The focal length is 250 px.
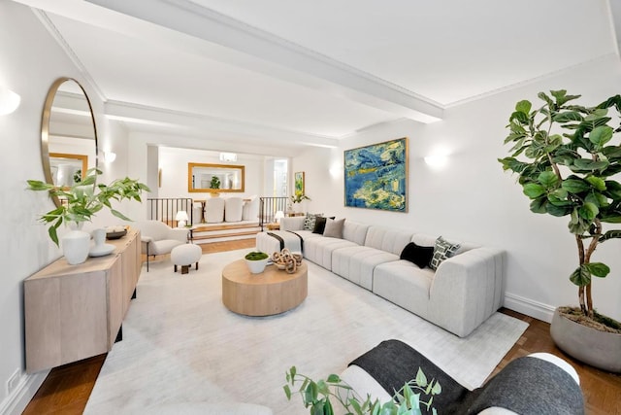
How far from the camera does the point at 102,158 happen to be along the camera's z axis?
348cm

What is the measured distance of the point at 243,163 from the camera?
1003 centimetres

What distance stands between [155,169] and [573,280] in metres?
7.72

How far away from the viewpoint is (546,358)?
3.61ft

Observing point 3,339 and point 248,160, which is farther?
point 248,160

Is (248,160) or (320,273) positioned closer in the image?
(320,273)

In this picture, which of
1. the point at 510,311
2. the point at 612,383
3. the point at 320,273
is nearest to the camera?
the point at 612,383

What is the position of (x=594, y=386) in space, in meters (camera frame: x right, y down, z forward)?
(2.13, 1.34, 1.89)

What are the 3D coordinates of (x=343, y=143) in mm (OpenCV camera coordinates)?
(740, -1458, 5727)

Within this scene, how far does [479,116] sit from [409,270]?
217cm

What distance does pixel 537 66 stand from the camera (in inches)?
99.5

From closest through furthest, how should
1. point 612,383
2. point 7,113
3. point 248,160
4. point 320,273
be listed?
point 7,113 → point 612,383 → point 320,273 → point 248,160

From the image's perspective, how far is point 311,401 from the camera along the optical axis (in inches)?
26.0

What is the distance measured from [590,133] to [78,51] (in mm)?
4389

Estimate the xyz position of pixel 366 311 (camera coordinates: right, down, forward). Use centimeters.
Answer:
(65, 121, 293)

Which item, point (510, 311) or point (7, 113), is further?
point (510, 311)

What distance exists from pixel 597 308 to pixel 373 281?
86.0 inches

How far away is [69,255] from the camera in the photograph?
76.2 inches

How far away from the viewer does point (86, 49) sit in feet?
7.80

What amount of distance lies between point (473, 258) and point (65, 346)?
3.52 m

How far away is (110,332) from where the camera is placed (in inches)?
74.9

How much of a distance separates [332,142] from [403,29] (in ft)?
12.6

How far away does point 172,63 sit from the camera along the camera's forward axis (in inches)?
103
